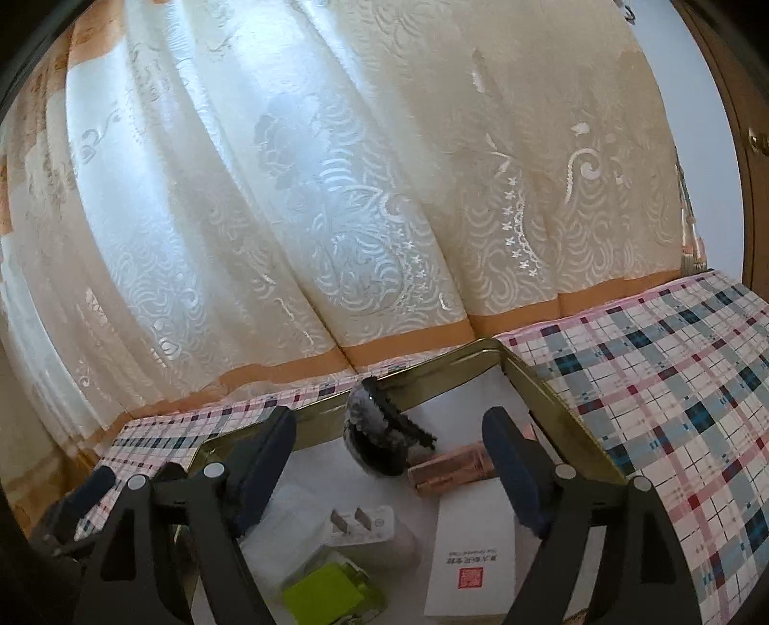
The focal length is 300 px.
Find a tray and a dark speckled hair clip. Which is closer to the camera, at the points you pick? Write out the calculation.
Tray: pixel (553, 399), depth ≈ 14.9 cm
Dark speckled hair clip: pixel (380, 438), depth ≈ 18.3 cm
Depths: 14.9 < 18.3
Closer to the camera: tray
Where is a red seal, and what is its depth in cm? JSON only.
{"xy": [470, 578], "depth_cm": 9.4}
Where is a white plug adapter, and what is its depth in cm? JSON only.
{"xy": [365, 522], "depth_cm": 12.0}
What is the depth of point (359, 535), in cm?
11.6
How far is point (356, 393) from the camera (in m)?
0.199
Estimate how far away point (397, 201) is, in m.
0.238
